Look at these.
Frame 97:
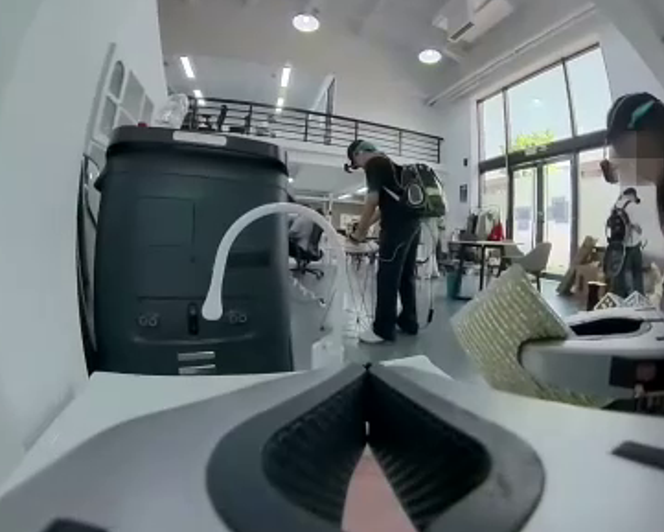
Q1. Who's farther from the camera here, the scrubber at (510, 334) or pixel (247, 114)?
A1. pixel (247, 114)

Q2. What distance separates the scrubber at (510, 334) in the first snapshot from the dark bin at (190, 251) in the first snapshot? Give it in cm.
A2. 72 cm

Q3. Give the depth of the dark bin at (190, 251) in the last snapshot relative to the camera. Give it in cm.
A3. 69 cm

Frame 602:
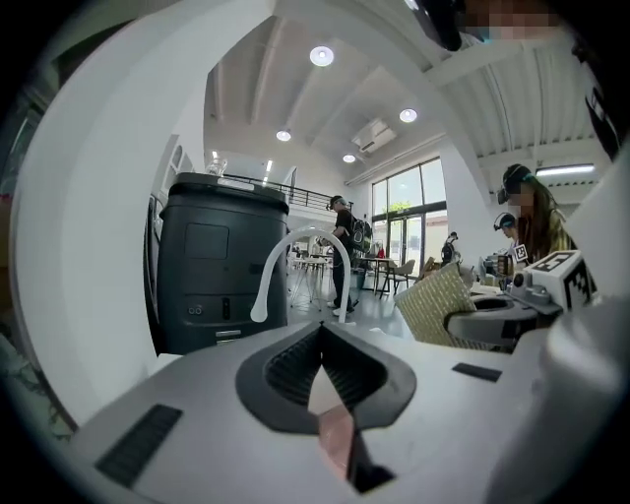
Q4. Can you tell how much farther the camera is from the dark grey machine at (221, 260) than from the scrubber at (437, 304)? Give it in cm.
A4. 36 cm

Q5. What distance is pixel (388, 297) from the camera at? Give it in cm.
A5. 262 cm

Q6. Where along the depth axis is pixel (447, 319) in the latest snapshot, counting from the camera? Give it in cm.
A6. 13 cm

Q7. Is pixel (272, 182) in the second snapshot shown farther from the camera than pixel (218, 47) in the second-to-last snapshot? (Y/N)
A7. Y

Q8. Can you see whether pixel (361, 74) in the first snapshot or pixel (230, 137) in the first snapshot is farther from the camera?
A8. pixel (361, 74) in the first snapshot

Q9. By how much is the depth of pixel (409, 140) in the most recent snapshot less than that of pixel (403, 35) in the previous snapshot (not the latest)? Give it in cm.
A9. 84 cm

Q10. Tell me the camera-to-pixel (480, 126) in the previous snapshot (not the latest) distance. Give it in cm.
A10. 558 cm

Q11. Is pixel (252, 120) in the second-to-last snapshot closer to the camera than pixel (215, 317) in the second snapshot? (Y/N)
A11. N

